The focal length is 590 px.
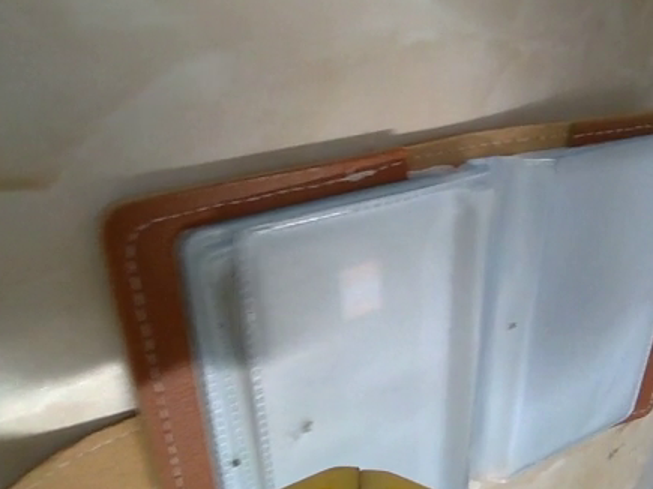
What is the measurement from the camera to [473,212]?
120 millimetres

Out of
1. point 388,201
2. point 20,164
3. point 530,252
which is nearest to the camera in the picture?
point 20,164

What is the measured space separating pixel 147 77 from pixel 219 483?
0.08m

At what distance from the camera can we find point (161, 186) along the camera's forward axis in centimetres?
9.7

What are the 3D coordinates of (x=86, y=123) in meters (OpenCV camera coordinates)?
(-0.035, -0.017, 0.088)

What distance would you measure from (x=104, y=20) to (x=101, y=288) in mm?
41

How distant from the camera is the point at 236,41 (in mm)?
95

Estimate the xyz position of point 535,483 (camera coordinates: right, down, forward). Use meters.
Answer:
(0.076, 0.087, 0.204)

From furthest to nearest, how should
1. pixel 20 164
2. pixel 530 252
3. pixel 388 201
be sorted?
pixel 530 252 → pixel 388 201 → pixel 20 164

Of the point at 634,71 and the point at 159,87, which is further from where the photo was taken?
the point at 634,71

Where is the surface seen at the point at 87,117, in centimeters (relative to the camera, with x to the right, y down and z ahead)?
(-3.4, -1.8, 8.8)

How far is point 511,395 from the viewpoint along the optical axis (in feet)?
0.49

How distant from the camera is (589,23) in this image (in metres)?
0.13

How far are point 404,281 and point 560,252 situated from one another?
0.148 feet

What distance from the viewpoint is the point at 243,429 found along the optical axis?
0.11 m

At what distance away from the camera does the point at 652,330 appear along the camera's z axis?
171 millimetres

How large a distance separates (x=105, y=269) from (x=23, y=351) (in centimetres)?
1.8

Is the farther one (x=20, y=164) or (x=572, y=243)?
(x=572, y=243)

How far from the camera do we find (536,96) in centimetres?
13.3

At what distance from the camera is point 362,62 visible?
10.8 centimetres

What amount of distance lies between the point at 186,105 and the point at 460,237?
2.33 inches

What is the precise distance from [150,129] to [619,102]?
11.7cm
